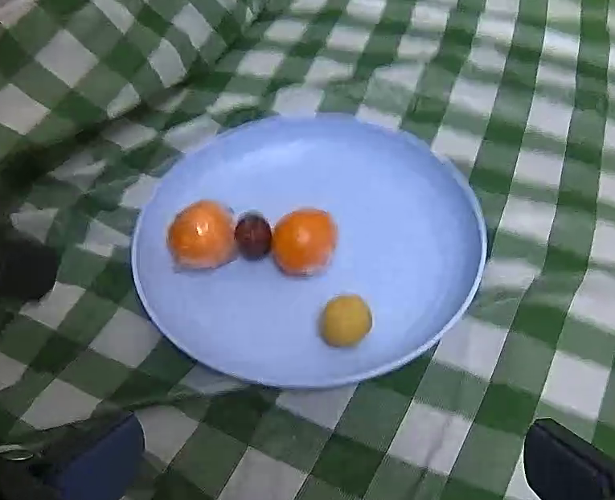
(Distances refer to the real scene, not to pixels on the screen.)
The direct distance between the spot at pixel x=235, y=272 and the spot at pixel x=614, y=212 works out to 25.2 centimetres.
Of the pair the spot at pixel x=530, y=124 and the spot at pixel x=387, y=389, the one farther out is the spot at pixel x=530, y=124.
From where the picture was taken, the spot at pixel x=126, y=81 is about 39.3 centimetres away.
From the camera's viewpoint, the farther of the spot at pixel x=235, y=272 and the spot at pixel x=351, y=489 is the spot at pixel x=235, y=272.
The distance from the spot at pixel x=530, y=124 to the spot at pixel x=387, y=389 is 24.7 centimetres.
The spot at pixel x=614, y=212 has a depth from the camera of 36.7 centimetres.
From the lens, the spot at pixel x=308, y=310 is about 32.6 centimetres away.
